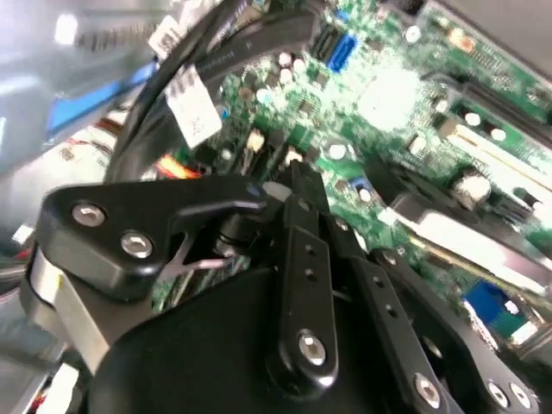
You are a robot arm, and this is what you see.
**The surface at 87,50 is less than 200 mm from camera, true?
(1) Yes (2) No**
1

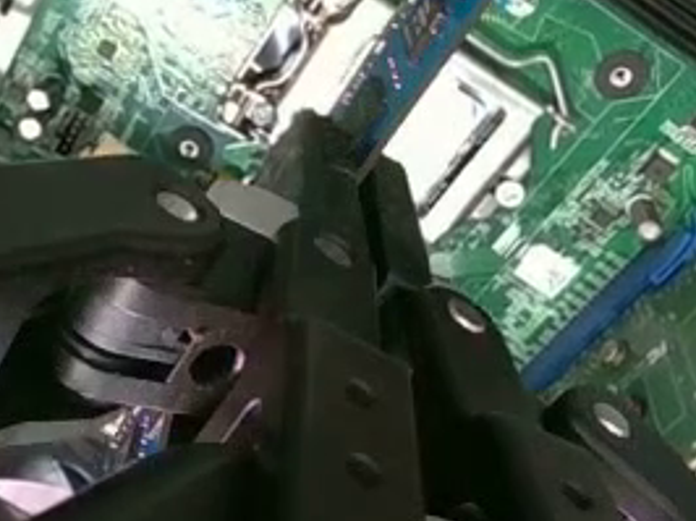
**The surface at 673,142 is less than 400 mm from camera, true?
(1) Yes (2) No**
1

